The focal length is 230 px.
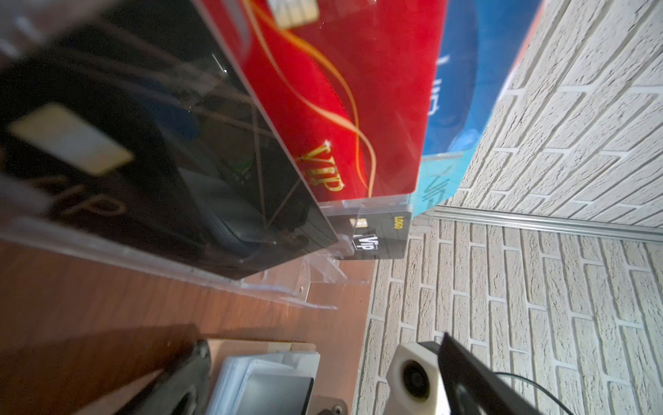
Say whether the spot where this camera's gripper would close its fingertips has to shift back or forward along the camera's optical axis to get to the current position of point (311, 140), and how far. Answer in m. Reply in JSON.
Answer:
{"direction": "back", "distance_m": 0.020}

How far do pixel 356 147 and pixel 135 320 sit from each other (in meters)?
0.087

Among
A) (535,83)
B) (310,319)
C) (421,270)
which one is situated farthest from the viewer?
(421,270)

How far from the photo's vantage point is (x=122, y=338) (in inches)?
2.73

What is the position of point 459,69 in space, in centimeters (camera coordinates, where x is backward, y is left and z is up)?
(-7.1, -4.1, 4.2)

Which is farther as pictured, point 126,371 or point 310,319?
point 310,319

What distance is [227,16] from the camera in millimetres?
43

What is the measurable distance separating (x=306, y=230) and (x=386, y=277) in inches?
29.69

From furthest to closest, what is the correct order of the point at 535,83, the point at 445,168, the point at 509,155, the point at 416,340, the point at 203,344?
1. the point at 416,340
2. the point at 509,155
3. the point at 535,83
4. the point at 445,168
5. the point at 203,344

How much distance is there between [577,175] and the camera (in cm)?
55.2

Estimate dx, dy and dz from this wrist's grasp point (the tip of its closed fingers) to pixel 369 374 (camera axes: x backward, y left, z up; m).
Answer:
(-0.586, -0.130, -0.381)

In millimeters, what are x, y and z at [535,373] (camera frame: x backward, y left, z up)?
(-591, -536, -375)

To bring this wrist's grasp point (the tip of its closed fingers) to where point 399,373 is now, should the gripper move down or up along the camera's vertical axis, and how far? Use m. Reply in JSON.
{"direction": "down", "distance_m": 0.051}

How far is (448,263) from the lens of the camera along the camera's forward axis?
75.3cm

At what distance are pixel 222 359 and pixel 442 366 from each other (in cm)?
9.5

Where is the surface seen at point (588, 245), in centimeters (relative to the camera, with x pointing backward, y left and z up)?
(-67.8, -77.2, -7.8)

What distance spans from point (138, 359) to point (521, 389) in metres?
0.841

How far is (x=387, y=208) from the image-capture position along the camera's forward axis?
113 millimetres

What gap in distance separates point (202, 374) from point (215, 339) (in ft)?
0.063

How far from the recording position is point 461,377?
7.8 centimetres

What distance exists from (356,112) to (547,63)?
1.688 feet

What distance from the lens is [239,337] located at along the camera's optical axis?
0.123 m

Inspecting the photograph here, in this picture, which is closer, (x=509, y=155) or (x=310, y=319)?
(x=310, y=319)

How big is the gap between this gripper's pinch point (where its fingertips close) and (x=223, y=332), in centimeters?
5.1

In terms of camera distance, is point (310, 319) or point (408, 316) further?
point (408, 316)

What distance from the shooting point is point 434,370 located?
14.3cm

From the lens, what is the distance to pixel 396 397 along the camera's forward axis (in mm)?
158
